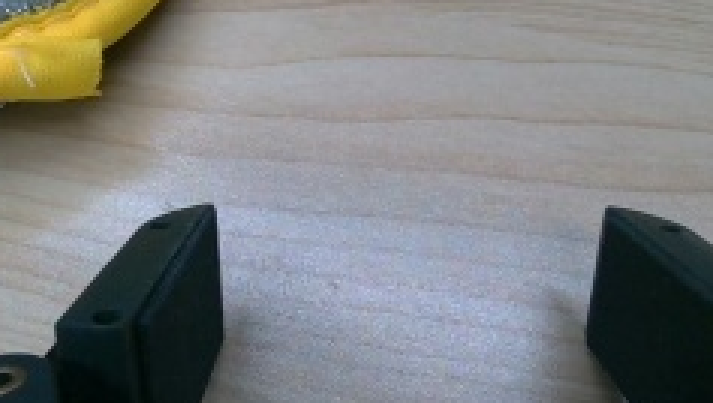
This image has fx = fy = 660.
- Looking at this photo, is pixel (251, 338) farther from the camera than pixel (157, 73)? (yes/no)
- no
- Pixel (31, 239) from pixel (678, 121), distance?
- ~12.4 centimeters
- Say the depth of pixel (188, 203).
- ~11.9 centimeters
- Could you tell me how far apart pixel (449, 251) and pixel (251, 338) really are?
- ~3.7 centimeters
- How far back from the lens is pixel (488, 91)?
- ~13.3 centimeters
